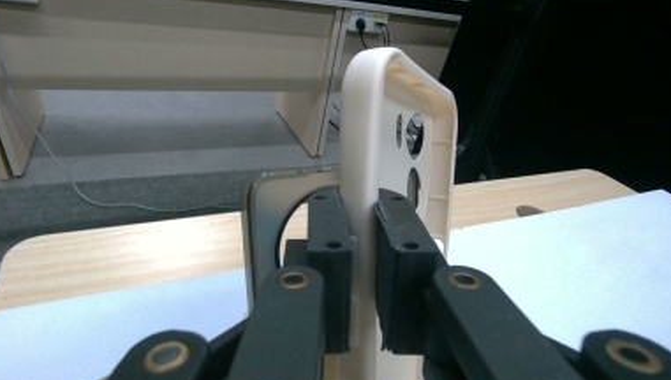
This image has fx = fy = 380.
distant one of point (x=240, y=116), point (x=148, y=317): point (x=240, y=116)
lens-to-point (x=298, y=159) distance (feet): 6
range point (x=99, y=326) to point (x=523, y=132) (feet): 5
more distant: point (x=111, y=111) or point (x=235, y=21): point (x=111, y=111)
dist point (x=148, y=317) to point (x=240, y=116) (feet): 6
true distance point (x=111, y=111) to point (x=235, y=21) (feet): 3
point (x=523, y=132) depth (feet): 4
